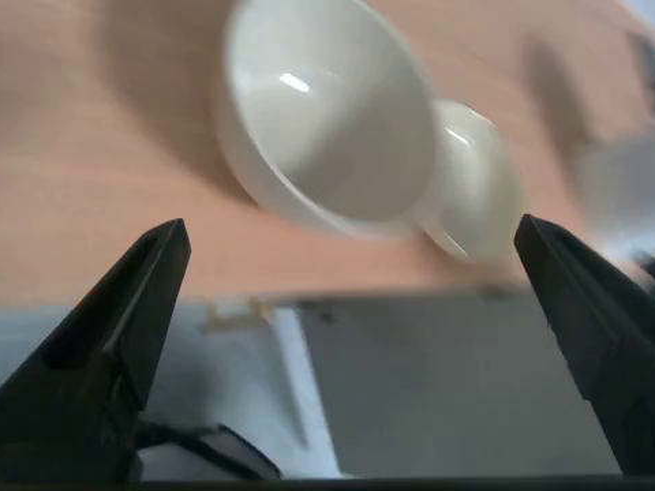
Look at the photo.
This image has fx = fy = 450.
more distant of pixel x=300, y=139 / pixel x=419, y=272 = pixel x=419, y=272
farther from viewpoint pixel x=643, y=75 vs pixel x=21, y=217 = pixel x=643, y=75
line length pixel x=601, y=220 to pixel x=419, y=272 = 31.7 cm
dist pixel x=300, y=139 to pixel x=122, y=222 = 12.6 cm
